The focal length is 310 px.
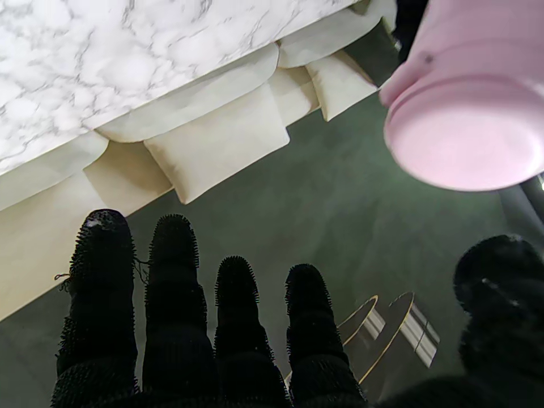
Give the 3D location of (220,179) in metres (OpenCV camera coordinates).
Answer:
(-0.114, -0.052, 0.666)

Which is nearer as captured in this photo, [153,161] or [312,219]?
[153,161]

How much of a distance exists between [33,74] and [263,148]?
1.699 feet

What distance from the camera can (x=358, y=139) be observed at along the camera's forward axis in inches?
34.16

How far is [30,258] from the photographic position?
45.8 cm

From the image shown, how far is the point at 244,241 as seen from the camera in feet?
2.23

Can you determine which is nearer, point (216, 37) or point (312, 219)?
point (216, 37)

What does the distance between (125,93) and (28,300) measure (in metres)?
0.36

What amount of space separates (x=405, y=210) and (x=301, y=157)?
14.44 inches

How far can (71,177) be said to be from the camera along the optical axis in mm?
508

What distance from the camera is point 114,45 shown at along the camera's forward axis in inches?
10.63

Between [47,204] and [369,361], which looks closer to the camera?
[47,204]

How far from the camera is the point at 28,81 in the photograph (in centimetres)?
23.9

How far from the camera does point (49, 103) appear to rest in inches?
11.37

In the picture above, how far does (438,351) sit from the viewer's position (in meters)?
0.86

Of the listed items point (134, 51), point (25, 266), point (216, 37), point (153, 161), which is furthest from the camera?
point (153, 161)

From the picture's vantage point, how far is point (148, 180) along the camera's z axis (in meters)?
0.59

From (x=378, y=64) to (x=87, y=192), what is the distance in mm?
797

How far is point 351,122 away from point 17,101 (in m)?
0.76

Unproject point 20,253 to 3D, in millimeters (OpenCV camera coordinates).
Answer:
(-397, 77, 452)

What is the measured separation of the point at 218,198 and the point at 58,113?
1.236 ft

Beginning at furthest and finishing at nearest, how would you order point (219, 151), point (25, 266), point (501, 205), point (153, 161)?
1. point (501, 205)
2. point (219, 151)
3. point (153, 161)
4. point (25, 266)

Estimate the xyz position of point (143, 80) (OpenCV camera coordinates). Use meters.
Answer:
(-0.159, -0.153, 0.370)
